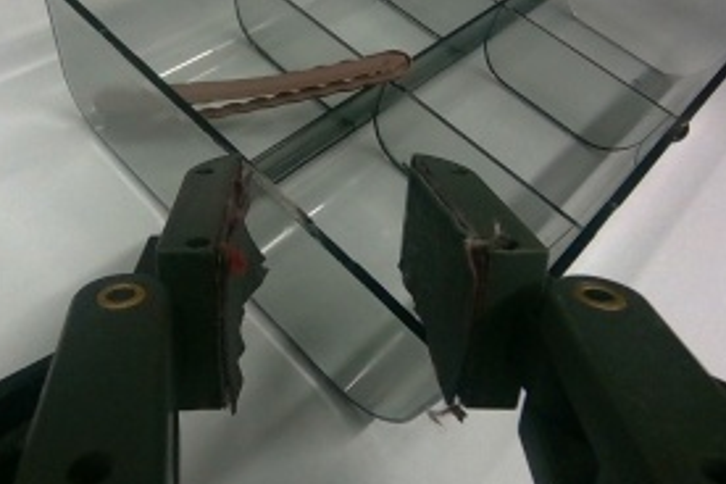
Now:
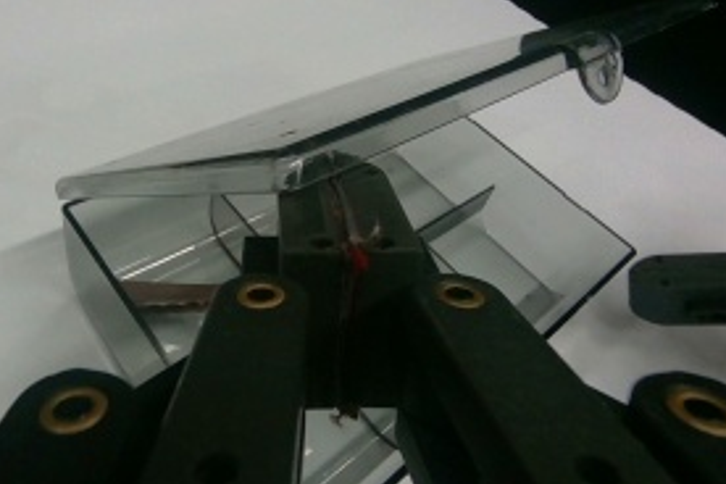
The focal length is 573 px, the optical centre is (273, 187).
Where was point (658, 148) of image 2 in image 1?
out of view
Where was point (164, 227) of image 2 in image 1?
[180, 26]
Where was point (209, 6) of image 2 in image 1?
out of view
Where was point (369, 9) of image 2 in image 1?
out of view
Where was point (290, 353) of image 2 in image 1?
on the gripper
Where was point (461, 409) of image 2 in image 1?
on the gripper
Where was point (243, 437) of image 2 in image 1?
on the gripper
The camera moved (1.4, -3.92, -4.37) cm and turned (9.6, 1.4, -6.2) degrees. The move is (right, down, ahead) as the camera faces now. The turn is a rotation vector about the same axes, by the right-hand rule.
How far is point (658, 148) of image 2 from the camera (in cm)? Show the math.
In image 1: out of view, so can't triangulate
Depth ≈ 37.4 cm
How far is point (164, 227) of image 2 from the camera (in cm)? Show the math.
In image 1: (180, 26)
Lens distortion: small
Corrected for the turn = (180, 26) rotated by (-9.6, -1.4, 6.2) degrees = (181, 116)
Disparity in y = 116 - 227 = -111 px
Pixels from centre = 116 - 187 = -71 px
Depth = (focal length * move down - pixels from centre * move ahead) / disparity = (573 * (-3.92) - (-71) * (-4.37)) / (-111) = (-2246.16 - 310.27) / (-111) = -2556.43 / (-111) = 23.0 cm
